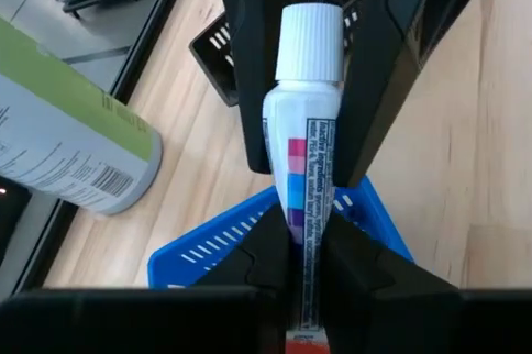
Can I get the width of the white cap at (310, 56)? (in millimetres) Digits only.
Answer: 15
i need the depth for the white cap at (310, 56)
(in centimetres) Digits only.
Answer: 8.4
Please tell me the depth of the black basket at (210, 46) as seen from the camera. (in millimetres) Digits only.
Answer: 345
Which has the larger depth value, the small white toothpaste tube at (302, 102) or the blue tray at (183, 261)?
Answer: blue tray
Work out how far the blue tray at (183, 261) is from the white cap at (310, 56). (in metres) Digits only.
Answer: 0.196
